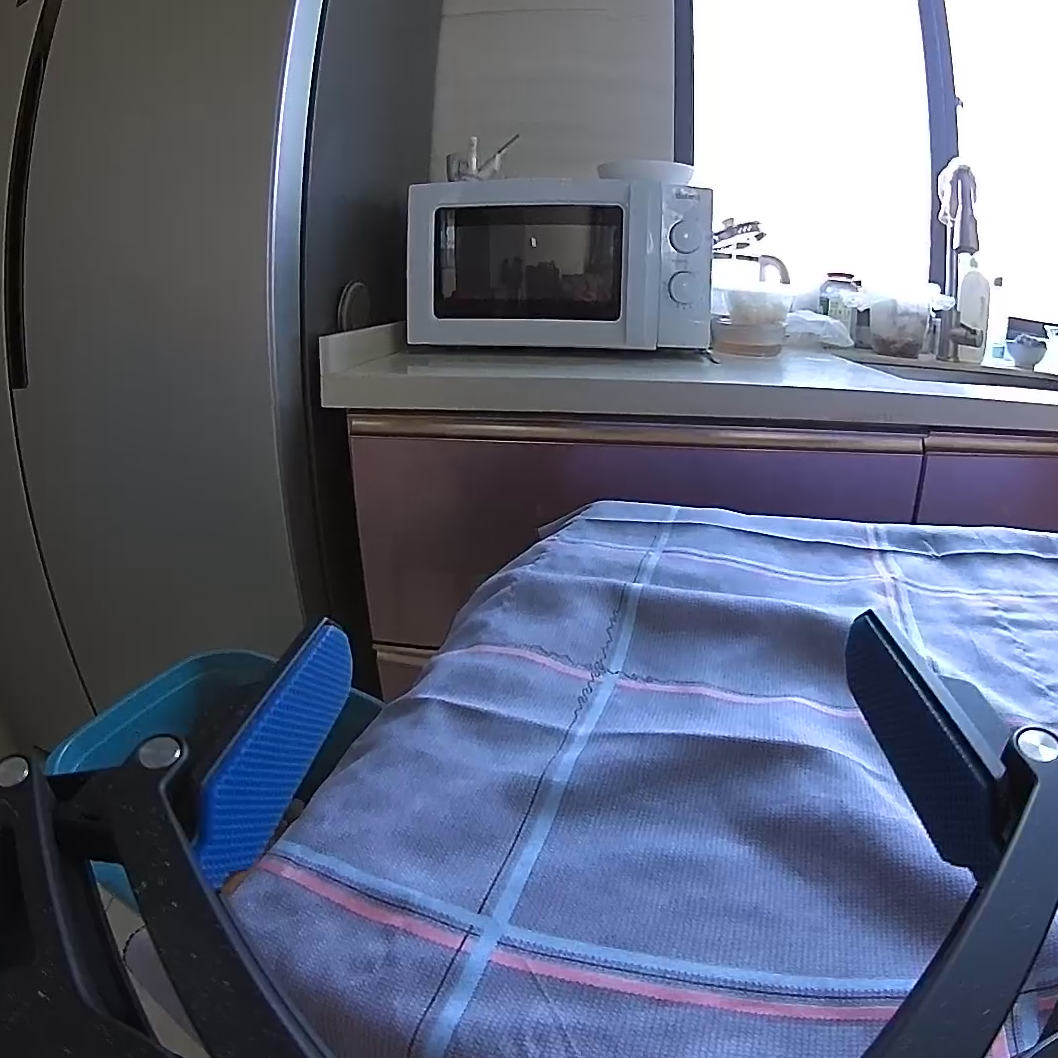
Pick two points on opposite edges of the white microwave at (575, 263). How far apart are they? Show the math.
Physical span ~ 44.6 cm
Edge pixels: (408, 262), (710, 265)
Apparent span = sqrt((710 - 408)**2 + (265 - 262)**2) = 302 px
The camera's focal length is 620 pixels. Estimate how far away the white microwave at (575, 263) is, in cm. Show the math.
Distance from the camera = focal length * physical span / apparent span = 620 * 44.6 / 302 = 91.6 cm
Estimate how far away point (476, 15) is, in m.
1.067
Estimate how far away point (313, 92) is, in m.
0.595
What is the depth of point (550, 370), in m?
0.744
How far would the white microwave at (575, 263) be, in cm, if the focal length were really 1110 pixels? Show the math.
Distance from the camera = focal length * physical span / apparent span = 1110 * 44.6 / 302 = 163.9 cm
